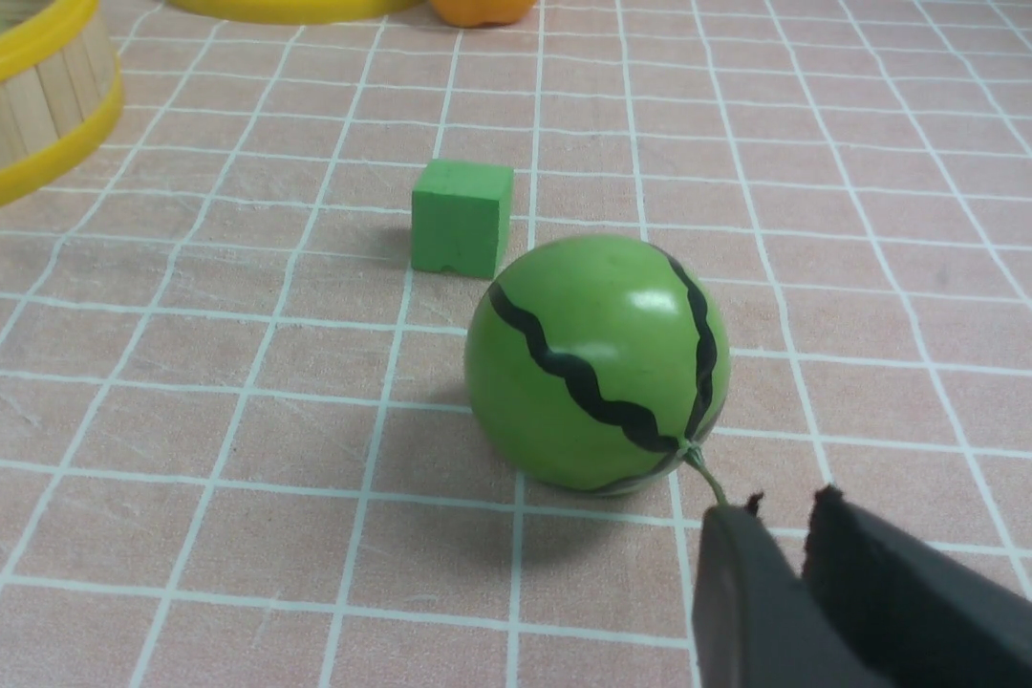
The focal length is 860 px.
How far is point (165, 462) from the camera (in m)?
0.283
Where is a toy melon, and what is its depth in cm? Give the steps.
Location: (598, 363)
Edge pixels: (467, 333), (725, 392)
Span in pixels = √((725 − 467)² + (392 − 333)²) = 265 px
Physical span ≈ 7.4 cm
Depth = focal length × physical span / span in pixels = 860 × 7.4 / 265 = 24.0 cm
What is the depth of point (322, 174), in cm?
41.3
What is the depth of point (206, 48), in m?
0.517
